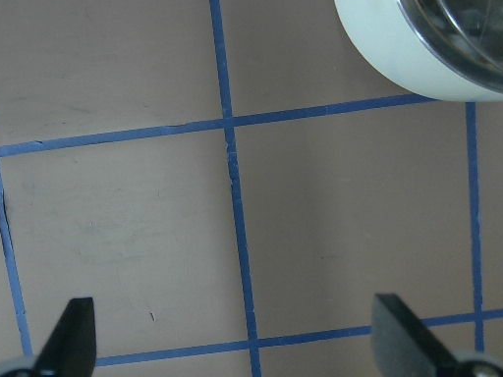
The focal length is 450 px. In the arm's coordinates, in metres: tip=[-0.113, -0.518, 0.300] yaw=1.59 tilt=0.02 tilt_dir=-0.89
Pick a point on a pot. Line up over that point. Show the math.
Pot: at (398, 42)
Going straight down, the gripper lands at: (211, 165)
Error right in the image ≈ 0.137 m
Error up in the image ≈ 0.110 m
Image right, in the arm's axes = (cos(yaw), sin(yaw)) = (cos(1.59), sin(1.59)) = (-0.019, 1.000)
Image up, in the arm's axes = (-sin(yaw), cos(yaw)) = (-1.000, -0.019)
Move = error right × image right + error up × image up = 0.137 × (-0.019, 1.000) + 0.110 × (-1.000, -0.019) = (-0.113, 0.135) m
Goal = tip + move = (-0.113, -0.518) + (-0.113, 0.135) = (-0.226, -0.383) m
Length of the move = √((-0.113)² + 0.135²) = 0.176 m
Lined up before the move (within 0.02 m)? 0.176 ≥ 0.02, so no
